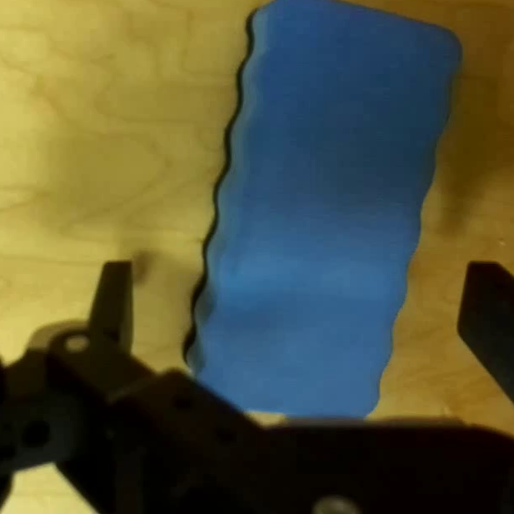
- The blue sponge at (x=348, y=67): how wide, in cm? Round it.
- Roughly 6 cm.
